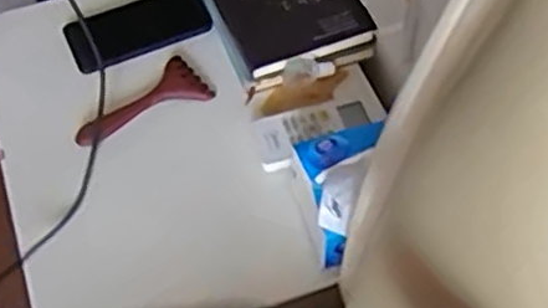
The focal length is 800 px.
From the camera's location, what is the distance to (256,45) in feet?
2.721

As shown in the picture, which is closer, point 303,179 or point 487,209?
point 487,209

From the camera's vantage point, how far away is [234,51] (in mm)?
839

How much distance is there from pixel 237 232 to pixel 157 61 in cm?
22.0

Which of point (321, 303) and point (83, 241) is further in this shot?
point (83, 241)

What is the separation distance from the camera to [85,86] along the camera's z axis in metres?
0.857

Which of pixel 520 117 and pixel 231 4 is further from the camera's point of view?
pixel 231 4

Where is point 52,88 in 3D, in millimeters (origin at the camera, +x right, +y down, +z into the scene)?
(-232, -69, 849)

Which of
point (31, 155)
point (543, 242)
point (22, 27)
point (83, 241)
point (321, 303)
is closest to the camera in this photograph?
point (543, 242)

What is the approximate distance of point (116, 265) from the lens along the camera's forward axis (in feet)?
3.126

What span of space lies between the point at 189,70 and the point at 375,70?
0.653ft

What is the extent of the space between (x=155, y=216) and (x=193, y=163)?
0.253 ft

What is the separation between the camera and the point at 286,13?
0.858 metres

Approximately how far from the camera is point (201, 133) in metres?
0.961

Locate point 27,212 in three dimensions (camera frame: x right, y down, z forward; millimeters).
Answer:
(-230, 55, 761)

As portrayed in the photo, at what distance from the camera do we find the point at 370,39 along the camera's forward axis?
840 mm

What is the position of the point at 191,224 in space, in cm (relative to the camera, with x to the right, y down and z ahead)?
(-9.6, 8.2, 94.7)

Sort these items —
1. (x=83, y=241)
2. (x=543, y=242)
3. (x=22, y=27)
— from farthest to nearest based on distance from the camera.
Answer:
(x=83, y=241) → (x=22, y=27) → (x=543, y=242)

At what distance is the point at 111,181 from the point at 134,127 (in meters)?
0.072

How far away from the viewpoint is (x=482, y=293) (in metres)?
0.369

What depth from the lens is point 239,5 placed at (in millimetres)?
869

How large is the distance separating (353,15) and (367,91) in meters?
0.083

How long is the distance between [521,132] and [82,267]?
702 millimetres
